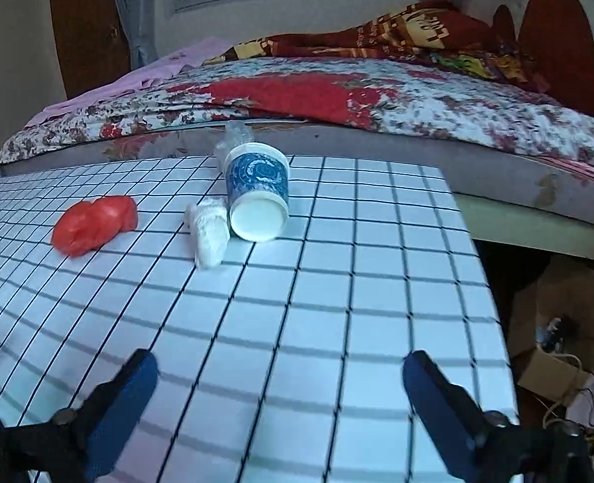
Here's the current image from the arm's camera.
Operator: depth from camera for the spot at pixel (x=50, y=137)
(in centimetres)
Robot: It's roughly 55.5cm from the lens.
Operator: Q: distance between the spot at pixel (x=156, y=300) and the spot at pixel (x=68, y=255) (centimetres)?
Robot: Roughly 15.1cm.
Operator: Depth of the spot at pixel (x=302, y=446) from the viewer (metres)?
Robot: 0.140m or so.
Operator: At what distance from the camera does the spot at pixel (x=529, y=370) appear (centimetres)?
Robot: I'd say 49.4cm.
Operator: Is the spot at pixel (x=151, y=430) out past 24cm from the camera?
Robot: No.
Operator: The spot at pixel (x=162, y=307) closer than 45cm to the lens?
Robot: Yes.
